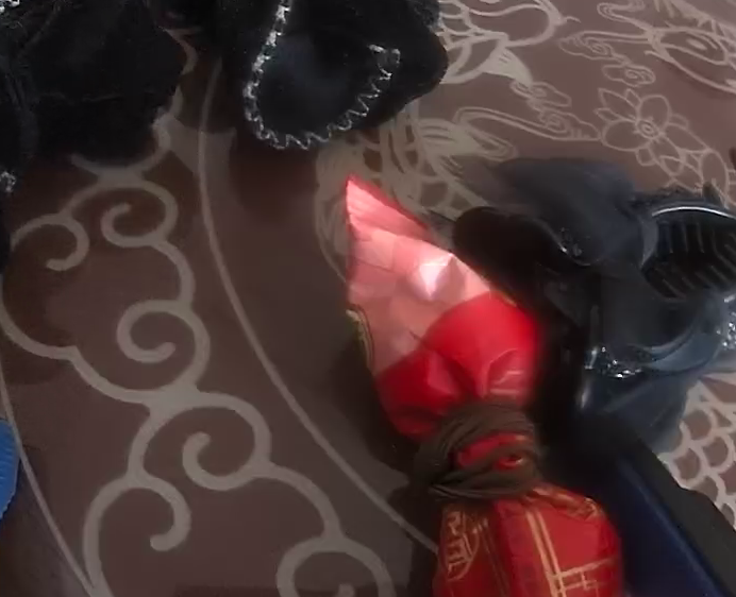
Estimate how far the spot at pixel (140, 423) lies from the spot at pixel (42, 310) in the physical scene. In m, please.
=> 0.034 m
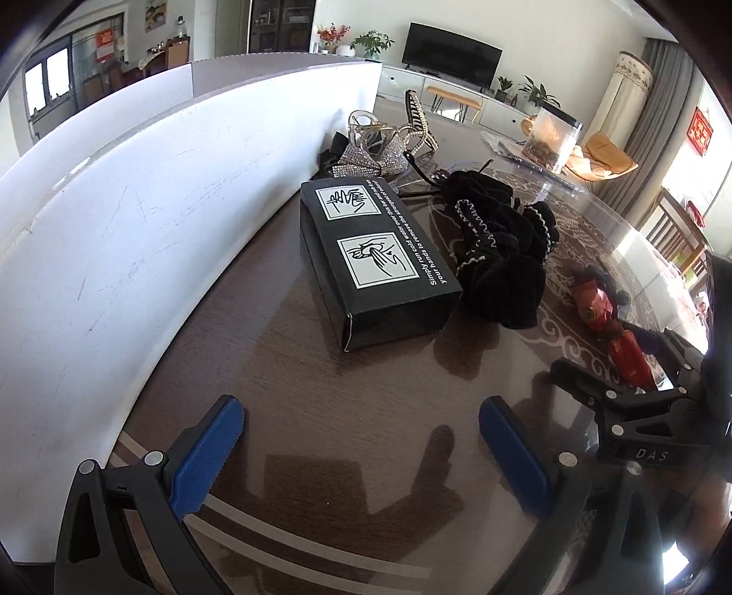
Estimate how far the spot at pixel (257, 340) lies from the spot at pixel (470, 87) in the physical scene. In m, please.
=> 3.008 m
